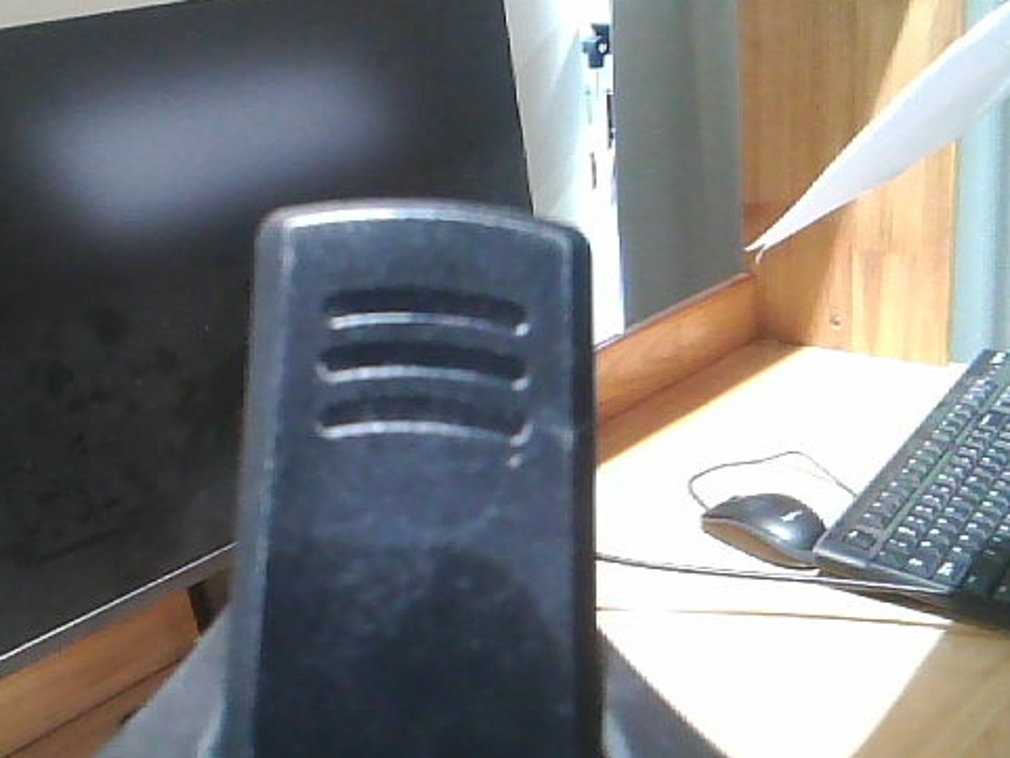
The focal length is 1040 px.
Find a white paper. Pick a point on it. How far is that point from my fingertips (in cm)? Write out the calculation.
Where the fingertips would meet: pixel (400, 676), depth: about 12.0 cm
White paper: pixel (969, 68), depth: about 33.1 cm
Ahead = object depth - fingertip depth = 33.1 - 12.0 = 21.1 cm
Right of the fingertips: about 18.1 cm
Down from the fingertips: about -14.1 cm
Total distance = sqrt(ahead^2 + right^2 + down^2) = sqrt(21.1^2 + 18.1^2 + (-14.1)^2) = 31.2 cm
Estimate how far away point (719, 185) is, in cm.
133.3
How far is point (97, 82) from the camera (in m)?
0.539
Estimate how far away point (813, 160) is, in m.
1.048
